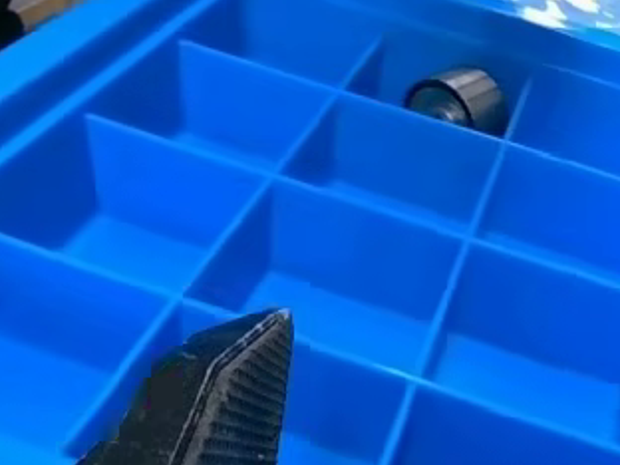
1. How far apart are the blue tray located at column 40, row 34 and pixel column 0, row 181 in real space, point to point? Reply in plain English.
The distance of the blue tray located at column 40, row 34 from pixel column 0, row 181 is about 4.6 cm.
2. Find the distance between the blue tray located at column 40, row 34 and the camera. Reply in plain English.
The depth of the blue tray located at column 40, row 34 is 21.7 cm.
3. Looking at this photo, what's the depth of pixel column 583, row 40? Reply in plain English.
Pixel column 583, row 40 is at a depth of 25.5 cm.
